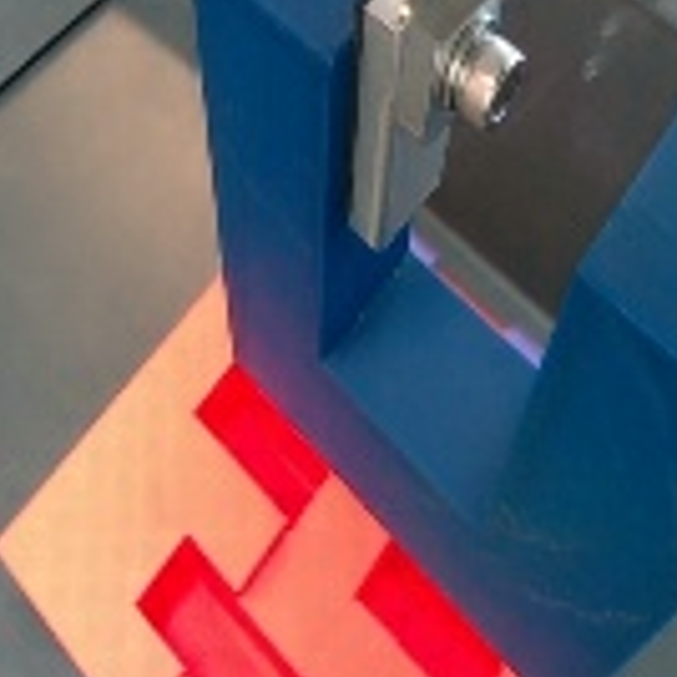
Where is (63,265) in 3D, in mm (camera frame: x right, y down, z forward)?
(-170, -34, 474)

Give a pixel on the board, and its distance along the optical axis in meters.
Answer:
(275,578), 0.366 meters

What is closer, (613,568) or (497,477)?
(613,568)

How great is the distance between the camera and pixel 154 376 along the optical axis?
1.281 feet

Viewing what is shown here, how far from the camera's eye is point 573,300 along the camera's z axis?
0.345 ft

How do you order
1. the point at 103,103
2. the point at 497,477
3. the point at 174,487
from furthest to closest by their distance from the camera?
1. the point at 103,103
2. the point at 174,487
3. the point at 497,477

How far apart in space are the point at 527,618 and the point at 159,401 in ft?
0.835

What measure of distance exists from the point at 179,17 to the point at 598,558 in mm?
497

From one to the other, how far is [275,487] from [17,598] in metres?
0.139

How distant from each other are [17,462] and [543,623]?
1.115 feet

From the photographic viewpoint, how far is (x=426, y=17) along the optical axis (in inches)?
4.27

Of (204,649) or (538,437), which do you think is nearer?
(538,437)

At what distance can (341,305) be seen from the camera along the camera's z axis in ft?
0.534

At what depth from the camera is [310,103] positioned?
0.395ft

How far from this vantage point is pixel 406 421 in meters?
0.164

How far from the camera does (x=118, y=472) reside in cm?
37.0

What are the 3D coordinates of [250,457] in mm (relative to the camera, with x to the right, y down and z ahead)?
(-46, 46, 409)

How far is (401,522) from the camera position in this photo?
7.23 inches
